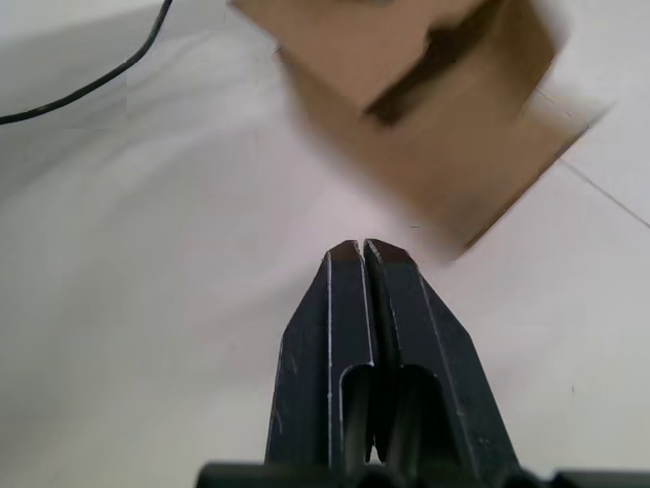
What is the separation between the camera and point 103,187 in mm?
273

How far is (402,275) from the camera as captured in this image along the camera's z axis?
0.076 m

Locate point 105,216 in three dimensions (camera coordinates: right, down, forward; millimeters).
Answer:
(-142, -18, 260)

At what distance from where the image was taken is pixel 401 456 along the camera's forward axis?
6.4cm

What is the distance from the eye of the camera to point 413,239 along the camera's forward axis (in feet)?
0.809

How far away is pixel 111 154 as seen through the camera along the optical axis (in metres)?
0.290

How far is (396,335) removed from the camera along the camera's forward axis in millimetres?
65

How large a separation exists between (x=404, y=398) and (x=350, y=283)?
22mm

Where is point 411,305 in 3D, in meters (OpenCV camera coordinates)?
(0.015, 0.010, 0.070)

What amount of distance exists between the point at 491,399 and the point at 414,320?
0.053ft

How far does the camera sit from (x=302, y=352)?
6.3cm

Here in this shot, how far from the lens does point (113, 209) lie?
263mm
